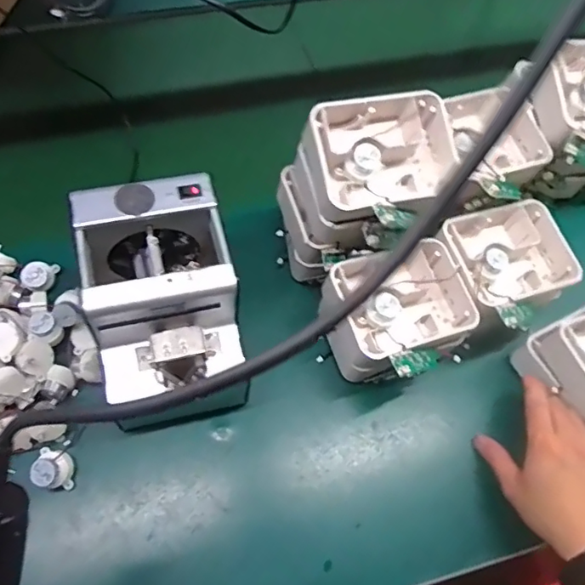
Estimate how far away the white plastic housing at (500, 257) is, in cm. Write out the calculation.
Opposite edges: (484, 209), (539, 304)
True size: about 11.4 cm
Apparent size = sqrt((539 - 484)^2 + (304 - 209)^2) = 110 px
Focal length: about 540 px
Distance from the camera = focal length * true size / apparent size = 540 * 11.4 / 110 = 56.0 cm
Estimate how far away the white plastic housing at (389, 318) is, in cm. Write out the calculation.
Opposite edges: (327, 339), (465, 284)
True size: about 15.1 cm
Apparent size = sqrt((465 - 327)^2 + (339 - 284)^2) = 149 px
Distance from the camera = focal length * true size / apparent size = 540 * 15.1 / 149 = 54.7 cm
